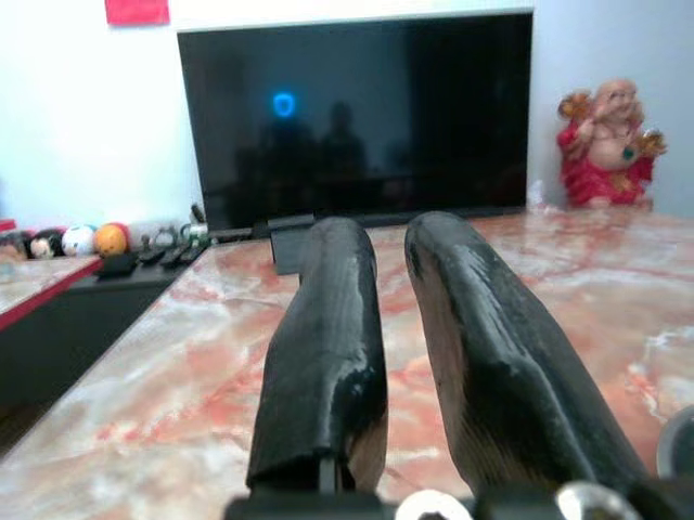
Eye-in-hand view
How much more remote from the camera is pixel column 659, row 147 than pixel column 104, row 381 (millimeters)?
948
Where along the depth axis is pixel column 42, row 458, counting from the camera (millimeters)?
288
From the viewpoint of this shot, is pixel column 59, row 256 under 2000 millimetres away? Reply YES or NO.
YES
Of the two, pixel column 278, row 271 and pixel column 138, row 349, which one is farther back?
pixel column 278, row 271
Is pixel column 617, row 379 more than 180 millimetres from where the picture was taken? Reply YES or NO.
YES
